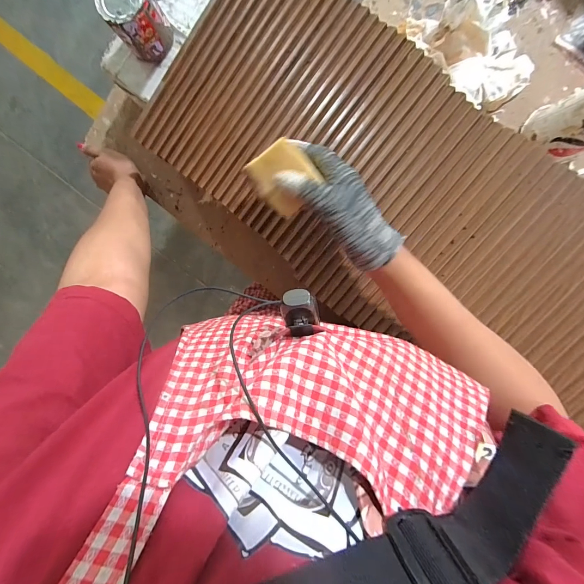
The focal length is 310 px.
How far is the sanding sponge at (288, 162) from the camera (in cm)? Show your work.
Edge pixels: (255, 157), (298, 212)
Actual span ~ 7.0 cm
Span in pixels = sqrt((298 - 255)**2 + (212 - 157)**2) = 70 px
Distance = focal length * actual span / span in pixels = 310 * 7.0 / 70 = 31.0 cm
